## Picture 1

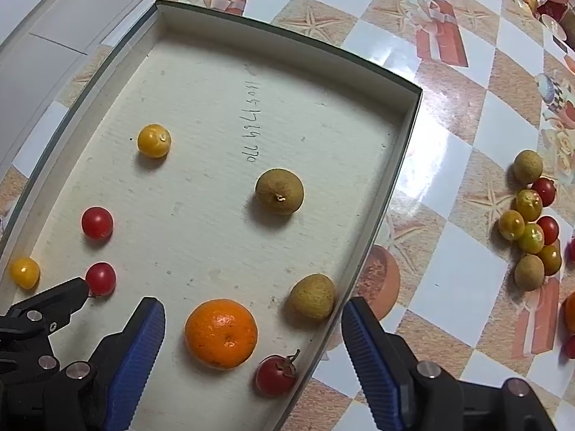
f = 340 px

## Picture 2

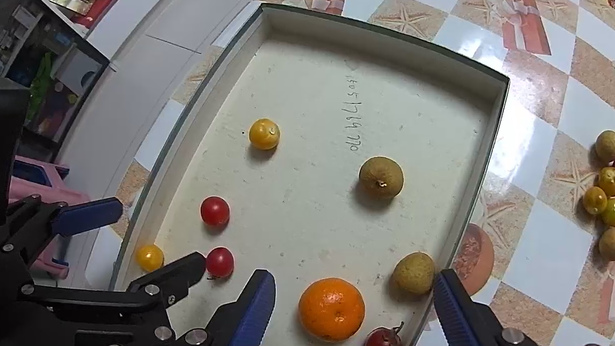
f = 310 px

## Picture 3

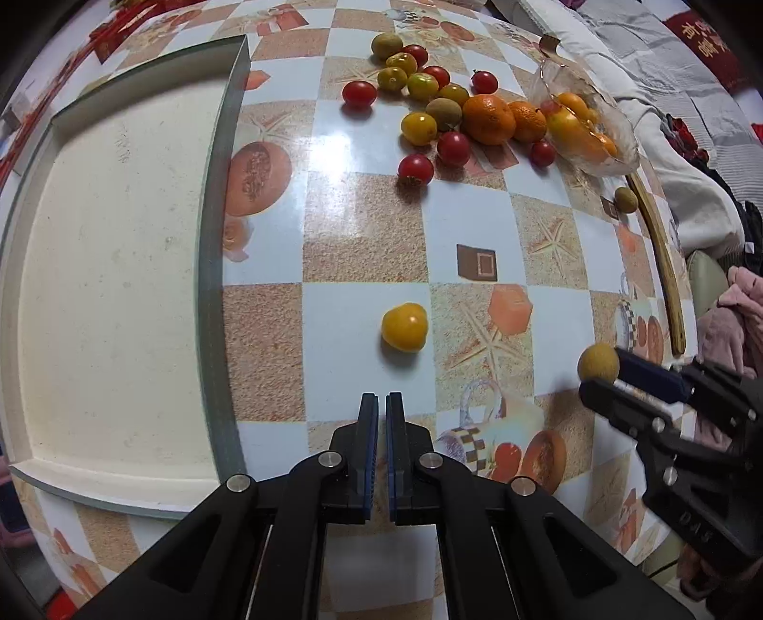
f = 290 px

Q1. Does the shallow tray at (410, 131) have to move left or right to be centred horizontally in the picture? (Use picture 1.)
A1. left

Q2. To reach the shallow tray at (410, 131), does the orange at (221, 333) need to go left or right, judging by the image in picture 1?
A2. right

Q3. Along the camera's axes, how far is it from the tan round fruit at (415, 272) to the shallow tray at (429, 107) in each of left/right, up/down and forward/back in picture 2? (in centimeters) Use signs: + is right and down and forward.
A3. [+2.1, -11.2, +4.5]

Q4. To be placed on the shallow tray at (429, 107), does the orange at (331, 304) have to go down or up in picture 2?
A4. up

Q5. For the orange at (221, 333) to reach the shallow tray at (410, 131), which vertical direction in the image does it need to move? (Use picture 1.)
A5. up

